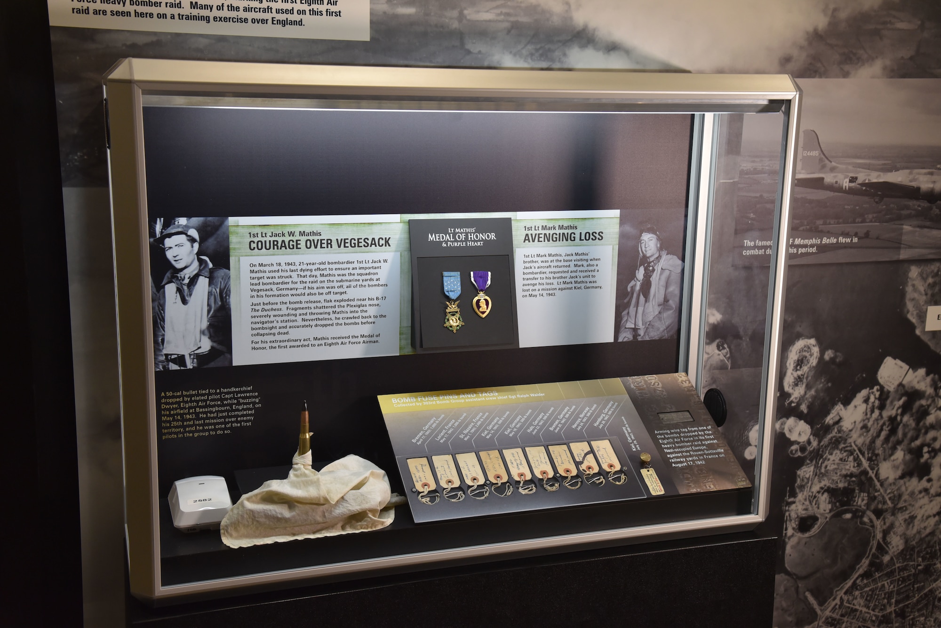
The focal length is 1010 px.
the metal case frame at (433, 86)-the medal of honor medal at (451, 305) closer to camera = The metal case frame
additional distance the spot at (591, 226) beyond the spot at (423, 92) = 0.4 metres
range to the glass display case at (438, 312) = 1.9 metres
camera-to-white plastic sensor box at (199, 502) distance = 1.7 metres
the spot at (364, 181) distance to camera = 1.9 metres
